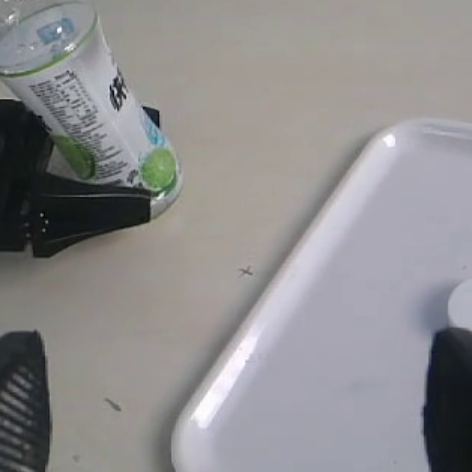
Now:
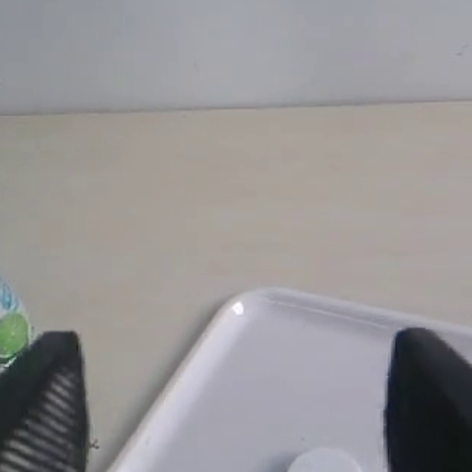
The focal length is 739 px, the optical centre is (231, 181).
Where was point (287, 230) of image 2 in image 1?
[441, 58]
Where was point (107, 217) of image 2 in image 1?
[245, 55]
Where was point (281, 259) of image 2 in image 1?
[435, 88]
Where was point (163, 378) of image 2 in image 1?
[312, 210]
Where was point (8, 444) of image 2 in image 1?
on the gripper
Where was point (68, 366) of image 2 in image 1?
on the gripper
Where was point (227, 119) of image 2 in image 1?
out of view
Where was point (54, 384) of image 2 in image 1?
on the gripper
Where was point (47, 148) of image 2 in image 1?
out of view
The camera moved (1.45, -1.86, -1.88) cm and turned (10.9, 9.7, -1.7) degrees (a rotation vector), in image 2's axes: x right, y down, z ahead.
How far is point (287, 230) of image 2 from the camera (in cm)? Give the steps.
Match in image 1: (441, 58)
Lens distortion: small
With the camera's turn undone = (441, 58) rotated by (-10.9, -9.7, 1.7) degrees = (310, 206)
Parallax in y = 206 − 230 = -24 px
Pixels from centre = 206 − 181 = 25 px
Depth = (focal length × move down − pixels from centre × move ahead) / parallax = (739 × (-1.86) − 25 × (-1.88)) / (-24) = (-1374.54 − (-47)) / (-24) = -1327.54 / (-24) = 55.3 cm
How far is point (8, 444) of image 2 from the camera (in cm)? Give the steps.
Match in image 1: it moves with the camera, so can't triangulate
Depth ≈ 8.3 cm
